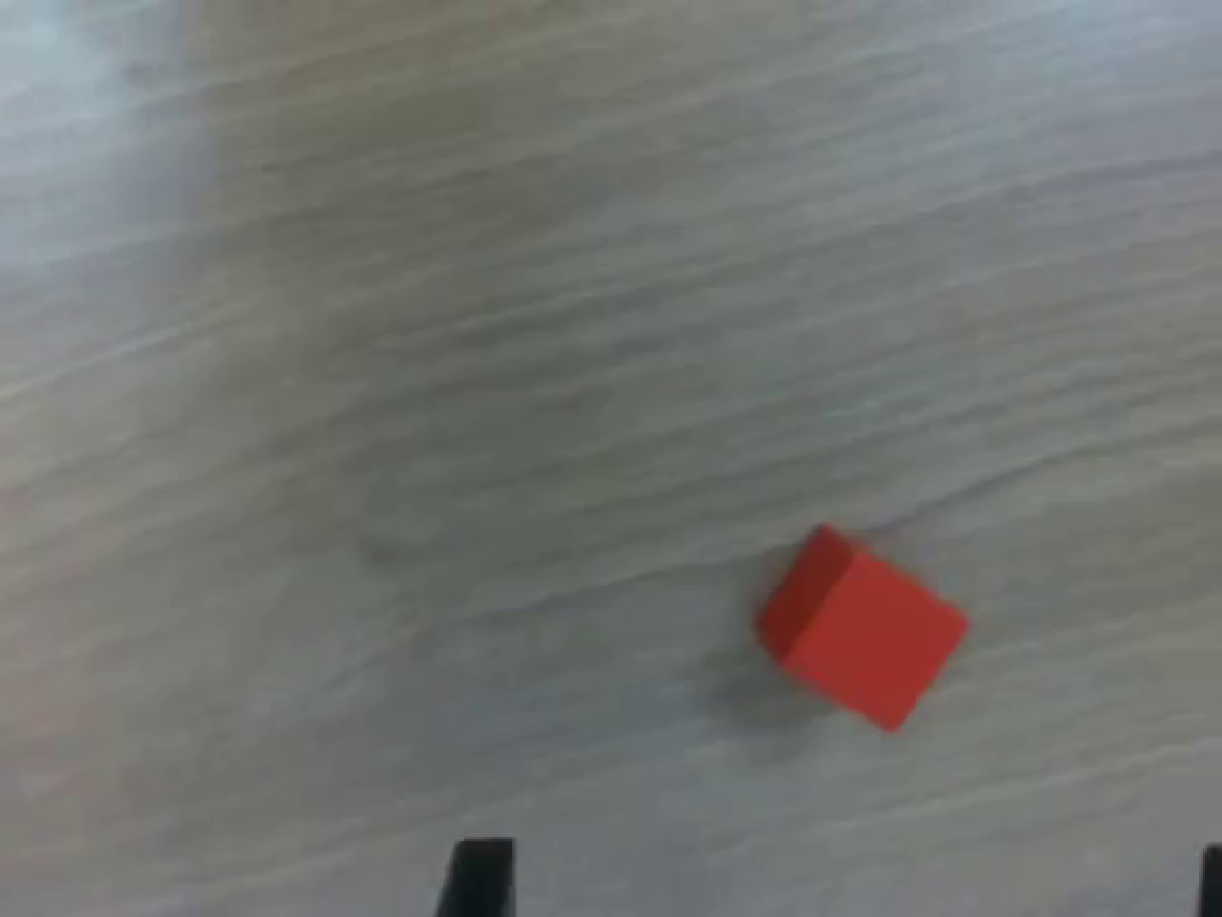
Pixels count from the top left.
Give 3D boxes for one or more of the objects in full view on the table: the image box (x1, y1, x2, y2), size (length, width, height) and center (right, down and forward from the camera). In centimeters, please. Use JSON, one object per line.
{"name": "red cube", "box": [756, 527, 968, 730], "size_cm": [2.8, 2.6, 2.4], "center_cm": [4.6, 3.1, 22.2]}

